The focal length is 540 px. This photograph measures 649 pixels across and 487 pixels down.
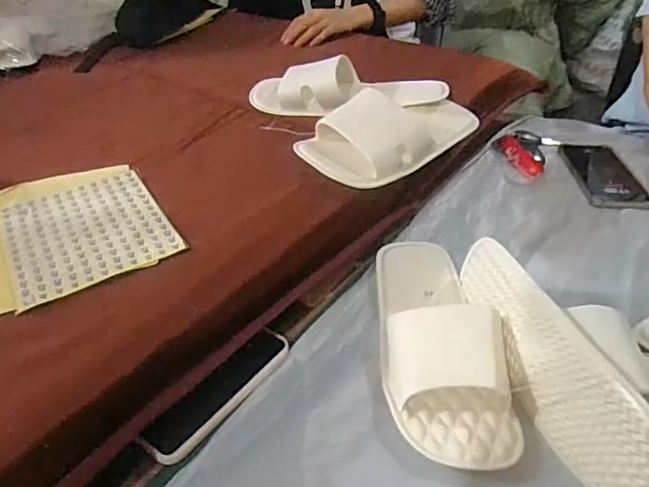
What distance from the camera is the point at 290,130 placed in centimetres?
69.4

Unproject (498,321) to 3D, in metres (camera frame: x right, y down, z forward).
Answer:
(0.162, 0.072, 0.528)

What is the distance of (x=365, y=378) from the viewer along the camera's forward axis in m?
0.528

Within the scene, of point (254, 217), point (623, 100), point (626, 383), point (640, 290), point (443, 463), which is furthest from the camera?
point (623, 100)

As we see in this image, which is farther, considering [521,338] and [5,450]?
[521,338]

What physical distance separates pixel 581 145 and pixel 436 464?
0.614m

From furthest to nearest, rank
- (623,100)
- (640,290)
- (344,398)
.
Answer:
(623,100)
(640,290)
(344,398)

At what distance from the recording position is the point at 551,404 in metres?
0.477

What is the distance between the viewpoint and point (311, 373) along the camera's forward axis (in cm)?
52.8

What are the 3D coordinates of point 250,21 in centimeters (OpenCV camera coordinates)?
(-15.4, -46.0, 107.2)

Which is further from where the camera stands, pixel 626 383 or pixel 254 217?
pixel 254 217

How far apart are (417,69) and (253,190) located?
448mm

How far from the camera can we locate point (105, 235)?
52.1 cm

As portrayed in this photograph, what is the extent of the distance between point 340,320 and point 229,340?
139 mm

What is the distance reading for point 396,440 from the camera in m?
0.480

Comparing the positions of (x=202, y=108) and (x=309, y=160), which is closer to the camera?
(x=309, y=160)

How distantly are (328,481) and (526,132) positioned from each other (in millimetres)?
673

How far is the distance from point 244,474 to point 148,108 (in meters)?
0.555

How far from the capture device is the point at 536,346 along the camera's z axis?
49.5cm

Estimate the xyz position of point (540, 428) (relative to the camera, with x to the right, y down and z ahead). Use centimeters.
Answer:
(18.2, 15.8, 49.1)

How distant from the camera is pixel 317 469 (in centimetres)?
45.8

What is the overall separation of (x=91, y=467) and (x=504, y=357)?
36.4 centimetres

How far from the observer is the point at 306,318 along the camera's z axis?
590mm
